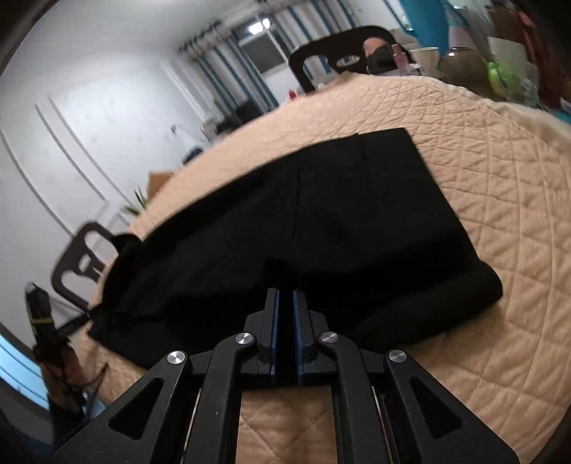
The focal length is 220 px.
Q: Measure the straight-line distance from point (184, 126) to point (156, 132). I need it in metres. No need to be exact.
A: Around 0.62m.
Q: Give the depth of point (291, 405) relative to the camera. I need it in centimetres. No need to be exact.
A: Around 10cm.
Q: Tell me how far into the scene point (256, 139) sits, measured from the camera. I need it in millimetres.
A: Around 472mm.
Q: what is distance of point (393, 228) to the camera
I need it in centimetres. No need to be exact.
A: Around 13cm.
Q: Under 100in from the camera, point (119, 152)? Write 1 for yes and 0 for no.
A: 1
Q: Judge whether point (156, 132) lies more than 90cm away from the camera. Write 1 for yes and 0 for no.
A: 1
